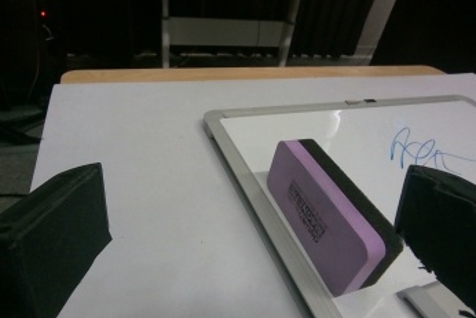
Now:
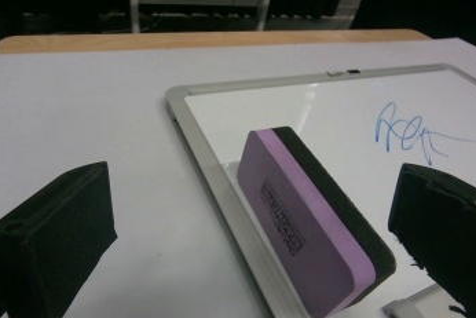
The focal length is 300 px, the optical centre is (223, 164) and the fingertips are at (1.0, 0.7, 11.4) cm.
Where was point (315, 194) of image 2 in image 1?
[334, 188]
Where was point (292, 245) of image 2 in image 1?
[315, 233]
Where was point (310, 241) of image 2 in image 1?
[330, 226]
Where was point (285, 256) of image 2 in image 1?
[309, 245]
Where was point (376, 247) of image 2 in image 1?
[386, 229]
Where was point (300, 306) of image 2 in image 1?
[323, 286]
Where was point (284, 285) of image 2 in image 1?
[308, 269]
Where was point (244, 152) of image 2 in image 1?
[273, 159]
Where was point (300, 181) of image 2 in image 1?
[322, 178]
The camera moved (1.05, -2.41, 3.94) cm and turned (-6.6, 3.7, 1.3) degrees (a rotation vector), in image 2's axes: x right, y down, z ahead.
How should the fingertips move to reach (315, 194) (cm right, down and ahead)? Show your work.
Same point in image 1: (334, 188)
Lens distortion: small
With the camera's turn undone = (334, 188) rotated by (6.6, -3.7, -1.3) degrees = (312, 151)
Disparity in y = 151 − 194 = -43 px
Pixels from centre = 151 − 164 = -13 px
Depth = (focal length × move down − pixels from centre × move ahead) / disparity = (300 × (-2.41) − (-13) × 3.94) / (-43) = (-723 − (-51.22)) / (-43) = -671.78 / (-43) = 15.6 cm
Right of the camera = (x − centre x) × depth / focal length = (315 − 223) × 15.6 / 300 = 4.8 cm
Down from the camera = (y − centre y) × depth / focal length = (194 − 164) × 15.6 / 300 = 1.6 cm
From the fingertips = (right, down, depth) − fingertips = (4.8, 1.6, 15.6) − (1.0, 0.7, 11.4) = (3.8, 0.9, 4.2) cm
Between the fingers? no
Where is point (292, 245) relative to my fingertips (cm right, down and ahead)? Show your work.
Same point in image 1: (315, 233)
Lens distortion: small
With the camera's turn undone = (315, 233) rotated by (6.6, -3.7, -1.3) degrees = (294, 195)
Disparity in y = 195 − 245 = -50 px
Pixels from centre = 195 − 164 = 31 px
Depth = (focal length × move down − pixels from centre × move ahead) / disparity = (300 × (-2.41) − 31 × 3.94) / (-50) = (-723 − 122.14) / (-50) = -845.14 / (-50) = 16.9 cm
Right of the camera = (x − centre x) × depth / focal length = (292 − 223) × 16.9 / 300 = 3.9 cm
Down from the camera = (y − centre y) × depth / focal length = (245 − 164) × 16.9 / 300 = 4.6 cm
From the fingertips = (right, down, depth) − fingertips = (3.9, 4.6, 16.9) − (1.0, 0.7, 11.4) = (2.9, 3.9, 5.5) cm
Between the fingers? no
